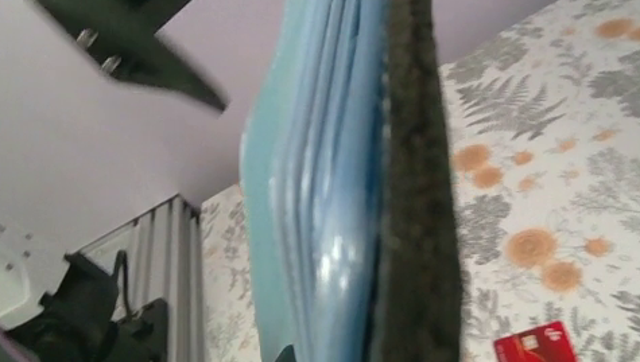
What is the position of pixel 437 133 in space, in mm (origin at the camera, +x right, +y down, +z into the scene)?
(15, -6, 71)

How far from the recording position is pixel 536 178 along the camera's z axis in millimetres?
536

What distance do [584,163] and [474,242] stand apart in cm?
12.6

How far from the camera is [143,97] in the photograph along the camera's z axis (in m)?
0.764

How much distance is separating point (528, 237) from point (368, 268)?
456mm

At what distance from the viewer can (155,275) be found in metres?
0.724

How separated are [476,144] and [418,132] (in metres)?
0.566

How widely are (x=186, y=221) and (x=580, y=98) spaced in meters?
0.531

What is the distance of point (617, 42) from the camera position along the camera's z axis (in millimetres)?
624

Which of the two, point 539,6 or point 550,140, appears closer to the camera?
point 550,140

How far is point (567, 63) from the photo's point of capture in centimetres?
63.8

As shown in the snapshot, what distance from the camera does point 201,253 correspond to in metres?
0.743

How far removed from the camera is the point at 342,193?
0.239 ft

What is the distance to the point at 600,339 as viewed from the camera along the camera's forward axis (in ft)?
1.298

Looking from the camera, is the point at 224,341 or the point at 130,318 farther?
the point at 130,318

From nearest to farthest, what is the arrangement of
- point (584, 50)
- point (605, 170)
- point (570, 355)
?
1. point (570, 355)
2. point (605, 170)
3. point (584, 50)

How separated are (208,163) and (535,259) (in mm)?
501

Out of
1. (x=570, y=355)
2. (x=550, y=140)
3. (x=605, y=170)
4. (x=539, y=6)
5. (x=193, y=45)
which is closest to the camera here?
(x=570, y=355)

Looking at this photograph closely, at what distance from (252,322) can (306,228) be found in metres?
0.532

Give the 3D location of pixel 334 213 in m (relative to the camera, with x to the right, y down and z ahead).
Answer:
(0.002, 0.004, 0.072)

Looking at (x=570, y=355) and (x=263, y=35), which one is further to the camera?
(x=263, y=35)

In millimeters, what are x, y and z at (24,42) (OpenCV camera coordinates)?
(-351, -166, 701)

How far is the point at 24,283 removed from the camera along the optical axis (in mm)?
472
